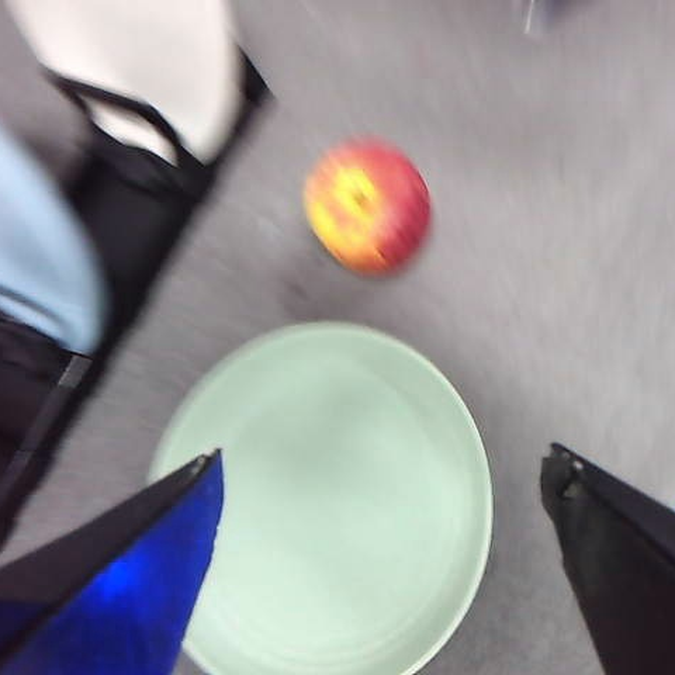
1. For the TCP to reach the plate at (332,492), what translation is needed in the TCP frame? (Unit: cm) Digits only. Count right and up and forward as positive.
-3.0, -14.4, 20.4
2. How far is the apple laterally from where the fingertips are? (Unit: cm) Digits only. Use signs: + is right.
-0.9
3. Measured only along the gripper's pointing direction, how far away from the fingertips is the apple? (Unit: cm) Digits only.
24.9
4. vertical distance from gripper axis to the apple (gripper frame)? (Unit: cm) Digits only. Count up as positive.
1.7
